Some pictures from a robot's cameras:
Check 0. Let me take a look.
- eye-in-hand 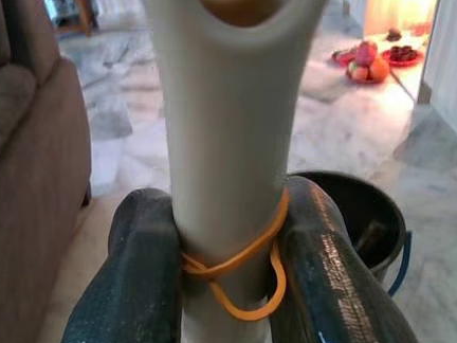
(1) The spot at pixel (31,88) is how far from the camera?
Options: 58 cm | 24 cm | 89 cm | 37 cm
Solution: 89 cm
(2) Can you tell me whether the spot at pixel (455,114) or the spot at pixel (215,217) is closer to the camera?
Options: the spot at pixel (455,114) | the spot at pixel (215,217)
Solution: the spot at pixel (215,217)
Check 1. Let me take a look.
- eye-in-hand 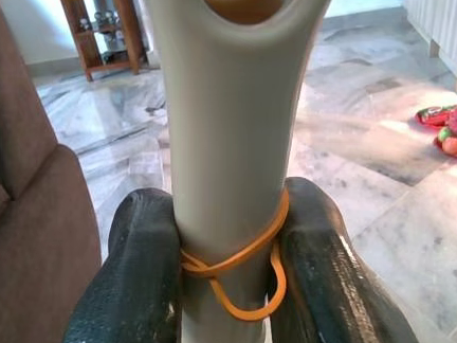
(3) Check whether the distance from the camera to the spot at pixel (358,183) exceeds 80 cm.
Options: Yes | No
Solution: Yes
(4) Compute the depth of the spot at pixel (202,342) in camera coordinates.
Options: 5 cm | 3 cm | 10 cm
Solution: 10 cm
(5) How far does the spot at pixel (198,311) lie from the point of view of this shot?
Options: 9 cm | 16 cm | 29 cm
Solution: 9 cm
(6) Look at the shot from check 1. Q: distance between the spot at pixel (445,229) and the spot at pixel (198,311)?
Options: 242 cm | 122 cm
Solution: 122 cm
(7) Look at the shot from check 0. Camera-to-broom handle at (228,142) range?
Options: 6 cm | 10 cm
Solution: 6 cm
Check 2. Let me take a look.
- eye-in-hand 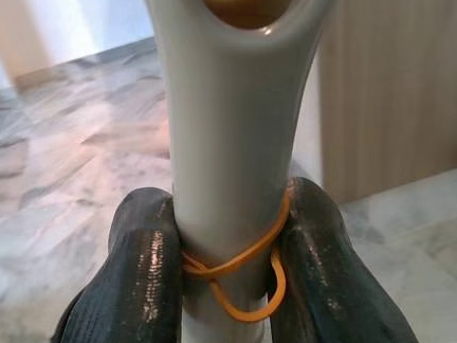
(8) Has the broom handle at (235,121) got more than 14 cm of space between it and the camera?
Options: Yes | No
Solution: No
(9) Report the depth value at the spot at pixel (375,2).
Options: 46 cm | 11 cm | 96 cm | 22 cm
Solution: 96 cm
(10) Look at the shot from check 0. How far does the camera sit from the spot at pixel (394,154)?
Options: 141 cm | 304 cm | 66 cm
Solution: 141 cm
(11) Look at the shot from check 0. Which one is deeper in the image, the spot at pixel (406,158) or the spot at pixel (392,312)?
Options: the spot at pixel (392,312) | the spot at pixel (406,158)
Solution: the spot at pixel (406,158)
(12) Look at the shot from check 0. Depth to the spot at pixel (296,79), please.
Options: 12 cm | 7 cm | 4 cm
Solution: 7 cm
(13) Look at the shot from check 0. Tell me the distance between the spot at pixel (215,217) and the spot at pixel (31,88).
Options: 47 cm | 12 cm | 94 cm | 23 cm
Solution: 94 cm
